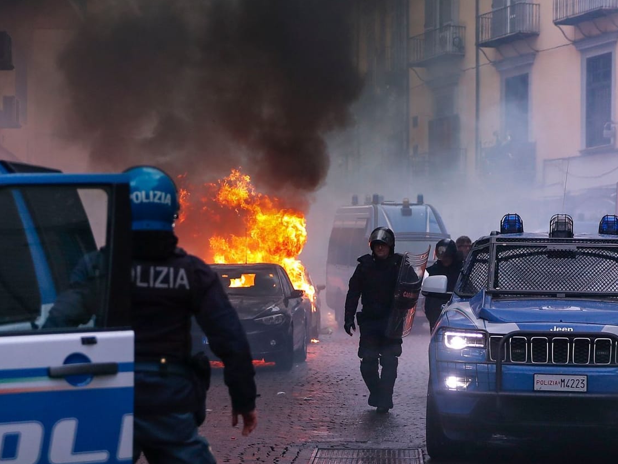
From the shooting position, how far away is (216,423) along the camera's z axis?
10568mm

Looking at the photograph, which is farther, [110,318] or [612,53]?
[612,53]

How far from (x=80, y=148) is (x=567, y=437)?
21165 millimetres

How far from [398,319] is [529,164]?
30032 mm

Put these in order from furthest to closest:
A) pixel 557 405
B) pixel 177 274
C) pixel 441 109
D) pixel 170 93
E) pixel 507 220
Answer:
pixel 441 109
pixel 170 93
pixel 507 220
pixel 557 405
pixel 177 274

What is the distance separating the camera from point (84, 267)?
411 cm

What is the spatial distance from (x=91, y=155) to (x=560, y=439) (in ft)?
62.4

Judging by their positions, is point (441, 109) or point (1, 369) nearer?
point (1, 369)

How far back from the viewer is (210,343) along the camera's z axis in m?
4.42

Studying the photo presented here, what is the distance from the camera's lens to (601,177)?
3757 centimetres

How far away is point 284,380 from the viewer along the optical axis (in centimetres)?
1429

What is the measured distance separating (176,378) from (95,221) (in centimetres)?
66

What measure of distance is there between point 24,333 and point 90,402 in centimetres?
31

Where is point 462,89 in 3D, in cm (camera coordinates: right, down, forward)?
(545, -505, 4387)

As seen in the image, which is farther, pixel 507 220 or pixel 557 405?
pixel 507 220

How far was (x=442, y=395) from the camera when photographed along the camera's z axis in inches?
326

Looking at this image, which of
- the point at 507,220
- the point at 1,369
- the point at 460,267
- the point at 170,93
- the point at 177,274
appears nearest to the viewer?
the point at 1,369

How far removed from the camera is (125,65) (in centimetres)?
2672

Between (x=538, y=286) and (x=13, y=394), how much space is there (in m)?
6.06

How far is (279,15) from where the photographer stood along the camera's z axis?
116 ft

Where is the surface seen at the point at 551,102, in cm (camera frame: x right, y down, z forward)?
(775, -415, 3975)

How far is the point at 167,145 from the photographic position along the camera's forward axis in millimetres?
27976

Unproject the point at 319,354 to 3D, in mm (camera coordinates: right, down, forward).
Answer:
(158, 1847, 18499)
